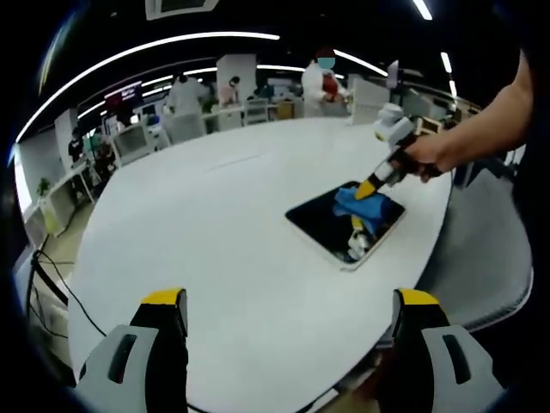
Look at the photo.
Operator: Does the gap between the lens and the point at (x=223, y=140) exceed 70 in? (Y/N)
Robot: N
Operator: Relative to the point at (x=378, y=330), how far back does the point at (x=373, y=272) sit? Answer in a sentence.
Robot: The point at (x=373, y=272) is farther by 2.8 in.
Operator: distance from the point at (x=270, y=200) to the point at (x=403, y=300)? Tell me briefly.
Robot: Approximately 13.2 in.
Operator: How far does the point at (x=419, y=175) lie from the point of view of this shot? Tell me briefly.
Robot: Close to 10.5 in.
Operator: What's the distance from my viewpoint to the point at (x=403, y=300)? Answer in a sentence.
Robot: The camera is 3.0 in from the point at (x=403, y=300).
Operator: does the camera sit more than 7 in from the point at (x=270, y=200)
(Y/N)
Robot: Y
